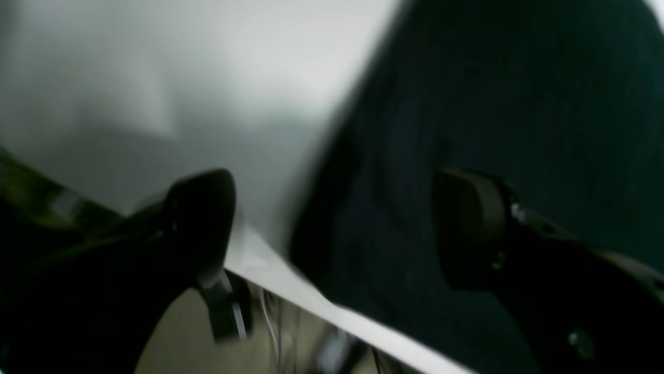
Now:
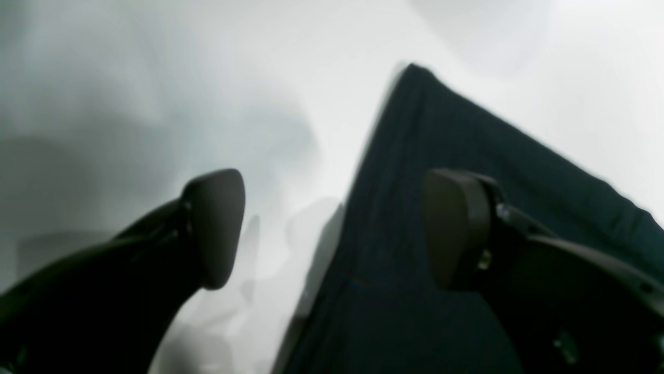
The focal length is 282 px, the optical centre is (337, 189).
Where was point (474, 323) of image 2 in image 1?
[558, 78]
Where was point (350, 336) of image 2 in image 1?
[453, 49]
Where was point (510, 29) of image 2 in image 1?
out of view
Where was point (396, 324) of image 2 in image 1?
[493, 54]
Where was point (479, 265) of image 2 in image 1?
on the gripper
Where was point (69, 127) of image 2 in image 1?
out of view
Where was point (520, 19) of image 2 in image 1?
out of view
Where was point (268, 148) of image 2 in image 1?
out of view
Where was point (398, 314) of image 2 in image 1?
[495, 46]
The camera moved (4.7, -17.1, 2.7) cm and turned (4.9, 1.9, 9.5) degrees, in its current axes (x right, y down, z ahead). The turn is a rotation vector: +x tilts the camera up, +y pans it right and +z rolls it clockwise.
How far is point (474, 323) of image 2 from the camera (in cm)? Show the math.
Same point in image 1: (558, 78)
Lens distortion: small
With the camera's turn undone = (558, 78) rotated by (-4.9, -1.9, -9.5) degrees = (518, 75)
Disparity in y = 75 − 323 = -248 px
Pixels from centre = 75 − 189 = -114 px
Depth = (focal length × move down − pixels from centre × move ahead) / disparity = (282 × (-17.1) − (-114) × 2.7) / (-248) = (-4822.2 − (-307.8)) / (-248) = -4514.4 / (-248) = 18.2 cm
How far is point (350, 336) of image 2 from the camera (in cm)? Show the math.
Same point in image 1: (453, 49)
Lens distortion: small
With the camera's turn undone = (453, 49) rotated by (-4.9, -1.9, -9.5) degrees = (417, 64)
Disparity in y = 64 − 336 = -272 px
Pixels from centre = 64 − 189 = -125 px
Depth = (focal length × move down − pixels from centre × move ahead) / disparity = (282 × (-17.1) − (-125) × 2.7) / (-272) = (-4822.2 − (-337.5)) / (-272) = -4484.7 / (-272) = 16.5 cm
